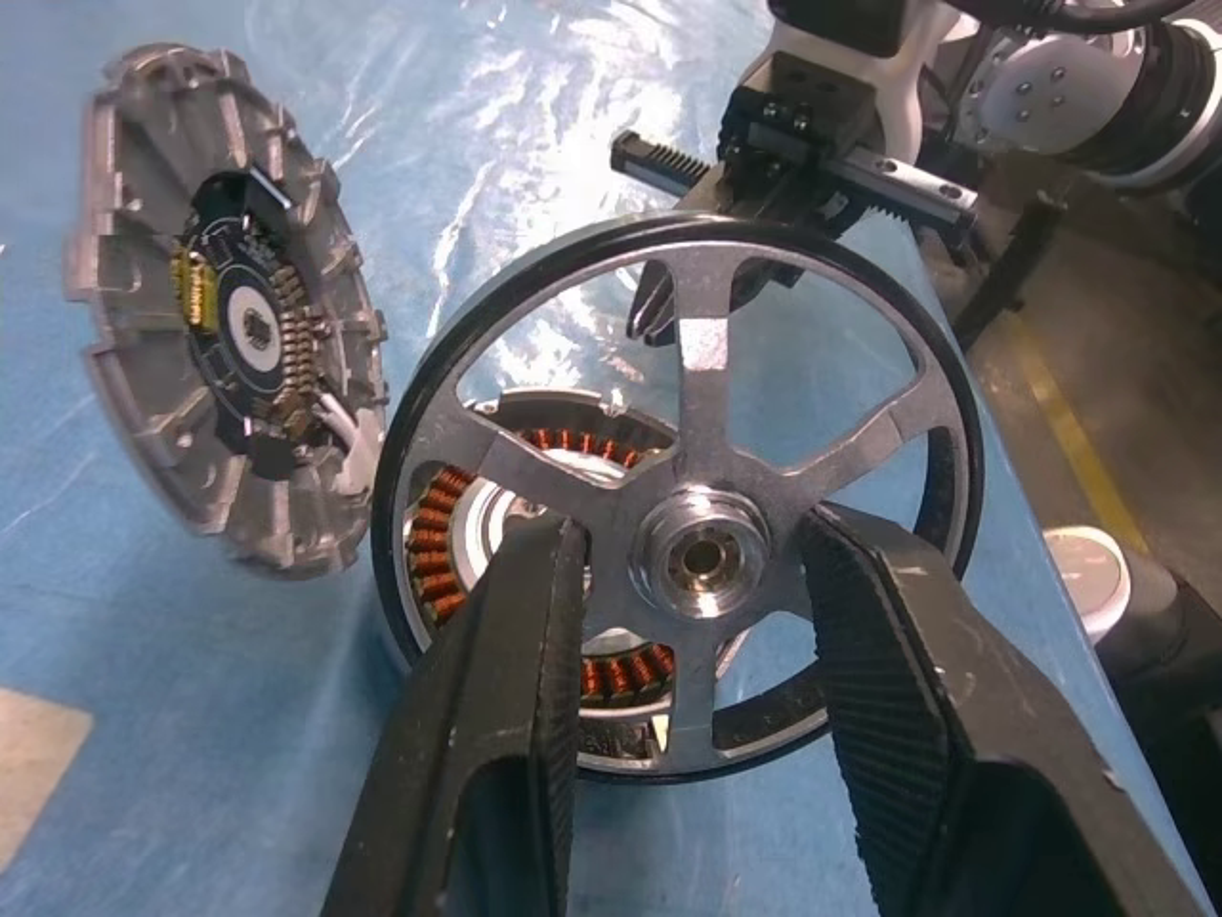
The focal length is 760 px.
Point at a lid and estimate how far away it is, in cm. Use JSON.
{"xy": [214, 258], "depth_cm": 11.8}
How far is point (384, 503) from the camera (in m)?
0.102
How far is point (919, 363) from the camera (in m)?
0.099
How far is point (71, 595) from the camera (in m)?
0.161
